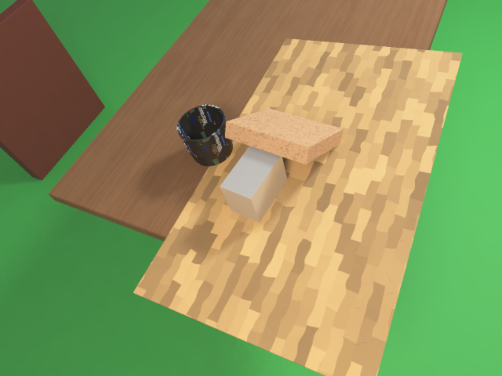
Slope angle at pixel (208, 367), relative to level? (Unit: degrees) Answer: 0
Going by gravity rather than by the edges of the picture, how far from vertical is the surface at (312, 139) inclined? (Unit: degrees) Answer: 57
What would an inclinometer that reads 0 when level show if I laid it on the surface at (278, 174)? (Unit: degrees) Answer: 90
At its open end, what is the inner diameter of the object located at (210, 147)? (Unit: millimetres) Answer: 85
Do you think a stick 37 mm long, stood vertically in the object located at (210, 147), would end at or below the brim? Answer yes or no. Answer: Yes
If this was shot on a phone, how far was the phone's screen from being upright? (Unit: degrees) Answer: 52
